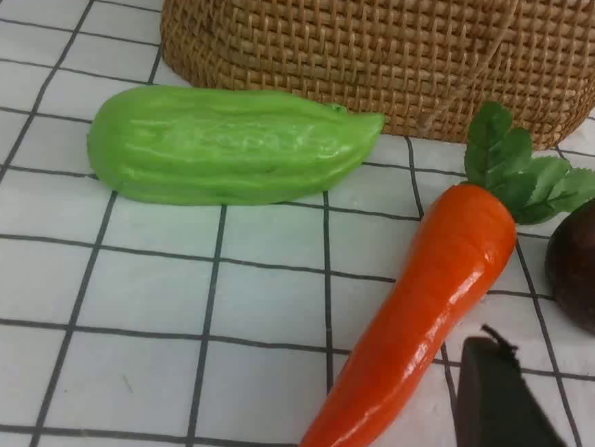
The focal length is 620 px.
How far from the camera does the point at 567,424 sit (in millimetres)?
237

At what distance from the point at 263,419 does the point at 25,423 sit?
0.077 meters

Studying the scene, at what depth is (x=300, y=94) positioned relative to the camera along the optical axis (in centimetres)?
32.5

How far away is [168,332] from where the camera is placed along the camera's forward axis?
234mm

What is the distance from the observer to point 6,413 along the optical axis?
20.4 centimetres

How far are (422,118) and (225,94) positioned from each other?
0.122 meters

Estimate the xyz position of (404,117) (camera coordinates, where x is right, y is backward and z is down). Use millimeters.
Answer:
(59, -339, -58)

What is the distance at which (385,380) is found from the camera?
8.03 inches

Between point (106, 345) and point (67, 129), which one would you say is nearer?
point (106, 345)

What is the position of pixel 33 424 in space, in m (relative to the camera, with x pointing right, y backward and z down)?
(-0.084, -0.202, 0.064)

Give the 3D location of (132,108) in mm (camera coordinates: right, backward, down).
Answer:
(-66, -251, -46)

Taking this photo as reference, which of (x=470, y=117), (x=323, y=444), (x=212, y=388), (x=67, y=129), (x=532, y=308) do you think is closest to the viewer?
(x=323, y=444)

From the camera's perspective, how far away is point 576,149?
37.4 centimetres

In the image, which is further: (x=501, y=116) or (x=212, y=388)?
(x=501, y=116)

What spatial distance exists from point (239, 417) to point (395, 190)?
149mm

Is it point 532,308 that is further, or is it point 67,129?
point 67,129

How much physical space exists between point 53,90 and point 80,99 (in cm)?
1.5

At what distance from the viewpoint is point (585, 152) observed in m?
0.374

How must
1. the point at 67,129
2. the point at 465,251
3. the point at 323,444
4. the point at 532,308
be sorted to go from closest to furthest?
the point at 323,444 → the point at 465,251 → the point at 532,308 → the point at 67,129

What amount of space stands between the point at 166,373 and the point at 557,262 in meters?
0.169

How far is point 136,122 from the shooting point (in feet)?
0.813

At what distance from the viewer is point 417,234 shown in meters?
0.264

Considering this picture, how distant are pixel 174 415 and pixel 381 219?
0.137 meters
